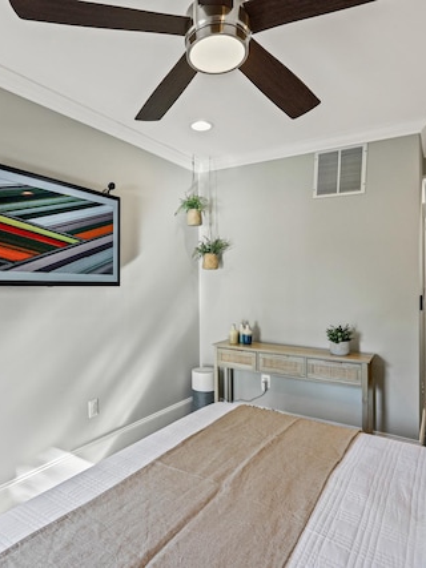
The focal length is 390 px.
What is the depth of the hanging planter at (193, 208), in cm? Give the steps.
Endpoints: (199, 195), (187, 225)
Actual size ≈ 28.4 cm
Size in the image = sqrt((199 - 187)^2 + (225 - 195)^2) = 32 px
Distance = focal length * actual size / size in the image = 390 * 28.4 / 32 = 346.1 cm
